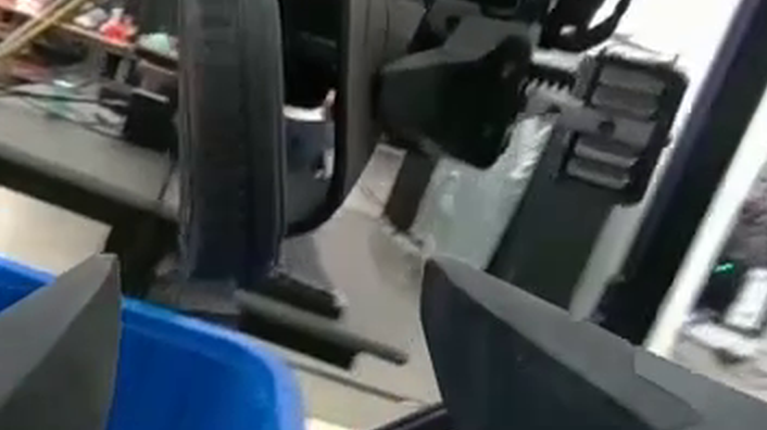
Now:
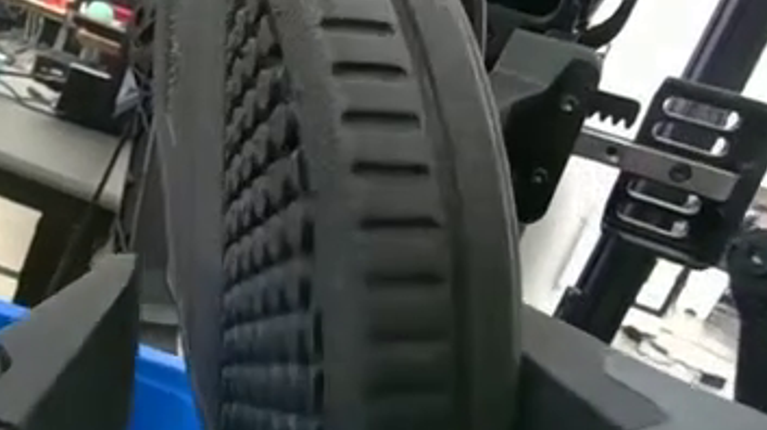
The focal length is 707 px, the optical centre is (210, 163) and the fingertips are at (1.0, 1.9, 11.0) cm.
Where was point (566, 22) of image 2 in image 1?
[528, 14]
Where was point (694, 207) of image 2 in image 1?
[632, 159]
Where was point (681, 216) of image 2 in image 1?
[624, 168]
